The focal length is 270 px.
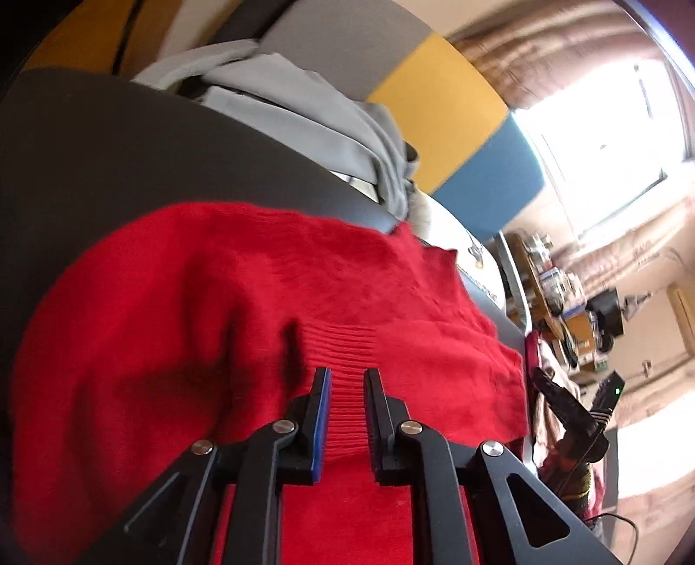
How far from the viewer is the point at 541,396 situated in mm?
477

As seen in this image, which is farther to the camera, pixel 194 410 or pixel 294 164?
pixel 294 164

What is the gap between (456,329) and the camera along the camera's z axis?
0.30m

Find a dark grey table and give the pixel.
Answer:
(109, 148)

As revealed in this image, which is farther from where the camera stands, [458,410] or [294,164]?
[294,164]

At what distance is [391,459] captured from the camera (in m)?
0.07

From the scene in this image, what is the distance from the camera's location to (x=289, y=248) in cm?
20.5

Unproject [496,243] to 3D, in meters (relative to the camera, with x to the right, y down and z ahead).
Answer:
(0.645, -0.258, 0.996)

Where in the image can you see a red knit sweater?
(209, 313)

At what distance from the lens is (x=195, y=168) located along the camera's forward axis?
0.20 m

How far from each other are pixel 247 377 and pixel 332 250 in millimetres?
139

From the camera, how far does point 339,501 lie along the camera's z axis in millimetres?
145

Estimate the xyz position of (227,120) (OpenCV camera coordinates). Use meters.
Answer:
(-0.149, -0.230, 0.254)

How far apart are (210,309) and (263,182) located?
0.17m

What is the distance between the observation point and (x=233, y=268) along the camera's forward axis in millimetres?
153

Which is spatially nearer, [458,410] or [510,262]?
[458,410]

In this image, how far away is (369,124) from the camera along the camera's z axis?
0.56 meters

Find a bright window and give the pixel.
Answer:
(608, 139)

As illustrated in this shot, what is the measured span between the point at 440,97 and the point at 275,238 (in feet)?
2.54

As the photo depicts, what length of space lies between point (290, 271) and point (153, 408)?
137mm
